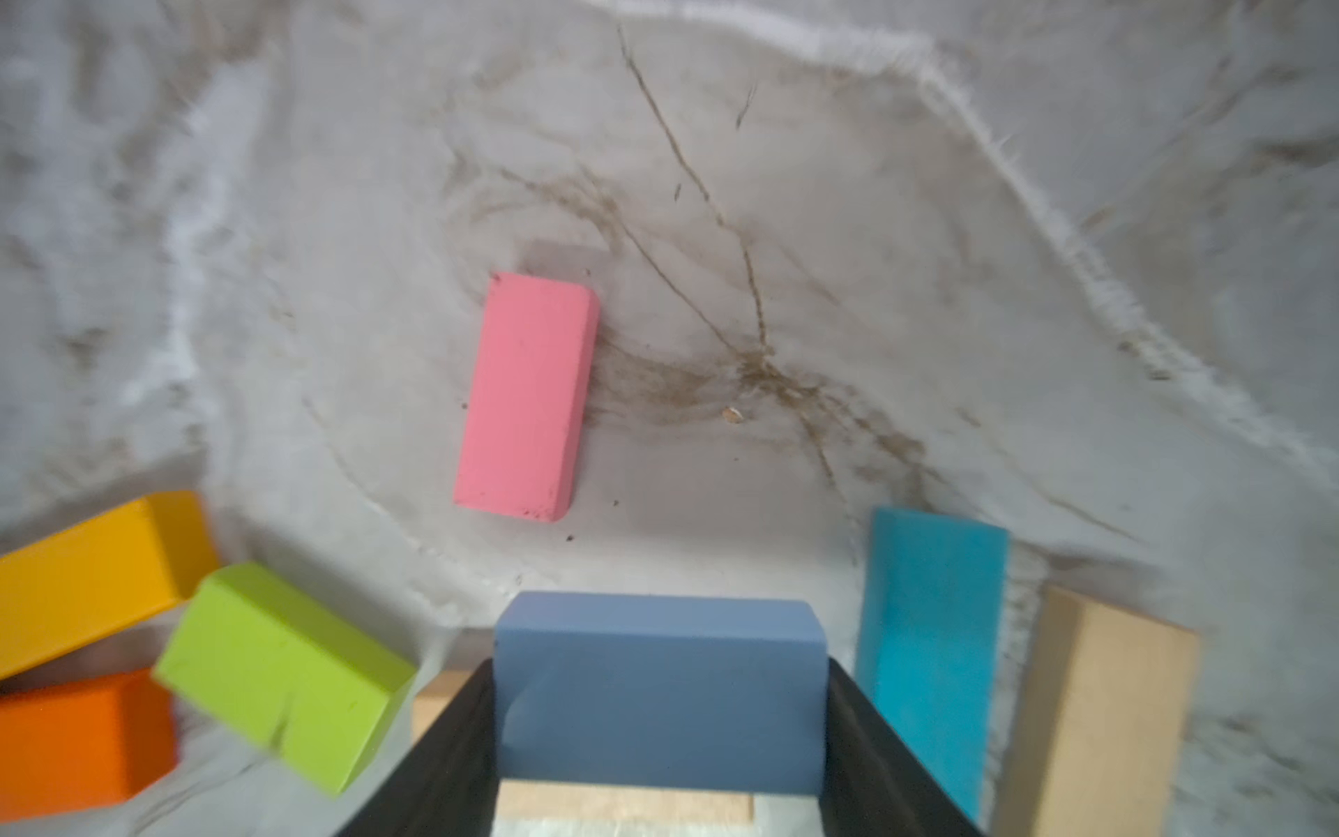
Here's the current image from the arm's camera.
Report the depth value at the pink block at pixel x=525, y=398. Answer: 13 cm
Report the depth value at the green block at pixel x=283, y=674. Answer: 13 cm
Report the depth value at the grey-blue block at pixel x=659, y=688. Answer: 8 cm
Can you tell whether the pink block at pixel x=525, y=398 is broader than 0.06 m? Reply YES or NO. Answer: NO
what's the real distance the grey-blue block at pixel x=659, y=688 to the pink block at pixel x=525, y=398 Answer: 7 cm
